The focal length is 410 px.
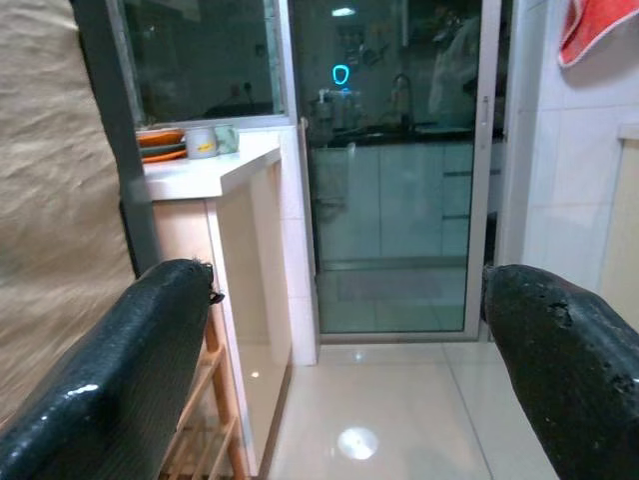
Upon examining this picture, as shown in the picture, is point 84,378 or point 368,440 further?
point 368,440

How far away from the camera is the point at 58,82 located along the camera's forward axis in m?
0.407

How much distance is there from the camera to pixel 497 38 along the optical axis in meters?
1.130

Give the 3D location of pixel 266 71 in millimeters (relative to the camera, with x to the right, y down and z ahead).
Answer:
(-149, -463, 1149)

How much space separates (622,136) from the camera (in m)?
1.017

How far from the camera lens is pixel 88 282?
43.4cm

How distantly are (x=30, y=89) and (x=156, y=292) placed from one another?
40.6 centimetres

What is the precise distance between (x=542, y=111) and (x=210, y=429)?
1085 millimetres

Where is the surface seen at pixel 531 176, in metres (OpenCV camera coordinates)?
(0.578, -0.158, 1.093)

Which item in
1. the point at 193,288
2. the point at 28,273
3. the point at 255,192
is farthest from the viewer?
the point at 255,192

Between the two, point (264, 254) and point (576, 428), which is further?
point (264, 254)

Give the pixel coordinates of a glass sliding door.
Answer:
(398, 170)

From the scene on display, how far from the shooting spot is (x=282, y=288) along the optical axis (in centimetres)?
117.7

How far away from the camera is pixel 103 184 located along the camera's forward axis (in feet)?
1.523

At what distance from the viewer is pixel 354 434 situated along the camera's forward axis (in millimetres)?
1051

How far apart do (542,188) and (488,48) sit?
1.390 ft

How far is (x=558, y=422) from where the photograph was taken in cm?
7.3

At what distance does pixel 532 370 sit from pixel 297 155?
42.89 inches
